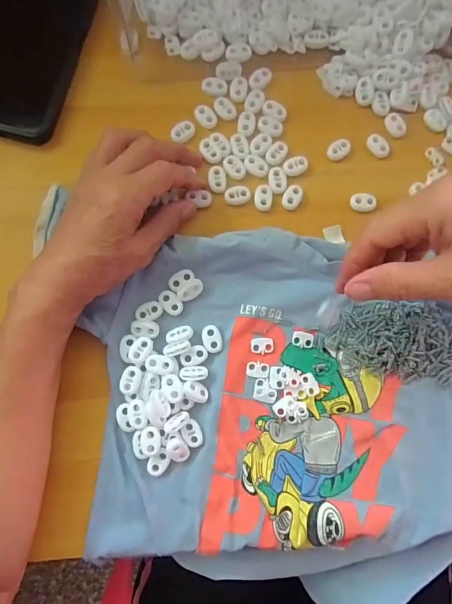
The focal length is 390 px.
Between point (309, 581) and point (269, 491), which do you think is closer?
point (269, 491)

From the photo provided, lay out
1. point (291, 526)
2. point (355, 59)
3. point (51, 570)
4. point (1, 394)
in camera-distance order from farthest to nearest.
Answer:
point (51, 570), point (355, 59), point (291, 526), point (1, 394)

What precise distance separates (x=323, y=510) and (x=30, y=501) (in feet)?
0.726

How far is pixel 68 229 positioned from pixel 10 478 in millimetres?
180

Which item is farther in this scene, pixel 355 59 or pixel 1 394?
pixel 355 59

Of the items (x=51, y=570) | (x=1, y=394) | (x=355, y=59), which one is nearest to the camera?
(x=1, y=394)

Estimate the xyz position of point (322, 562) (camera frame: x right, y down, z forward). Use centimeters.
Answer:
(8.3, 22.6, 32.0)

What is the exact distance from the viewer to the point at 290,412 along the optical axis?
0.304 m

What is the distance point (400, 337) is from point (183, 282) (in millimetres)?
183

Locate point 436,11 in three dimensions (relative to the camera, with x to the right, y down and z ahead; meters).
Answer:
(0.180, -0.247, 0.346)

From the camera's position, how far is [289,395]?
12.20 inches

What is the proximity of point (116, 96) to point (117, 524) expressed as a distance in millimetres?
362

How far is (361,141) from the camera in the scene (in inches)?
13.85

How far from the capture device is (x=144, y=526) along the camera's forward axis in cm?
28.9

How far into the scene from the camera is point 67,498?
0.308 metres

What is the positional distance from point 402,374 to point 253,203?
0.190 m

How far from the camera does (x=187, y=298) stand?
316 millimetres

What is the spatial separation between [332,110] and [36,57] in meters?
0.259

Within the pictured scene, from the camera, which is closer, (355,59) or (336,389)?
(336,389)

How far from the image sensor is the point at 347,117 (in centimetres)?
35.8

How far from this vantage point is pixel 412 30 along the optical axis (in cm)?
34.4

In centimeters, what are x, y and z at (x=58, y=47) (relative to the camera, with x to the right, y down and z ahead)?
(-14.3, -21.6, 34.4)

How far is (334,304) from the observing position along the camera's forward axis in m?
0.325
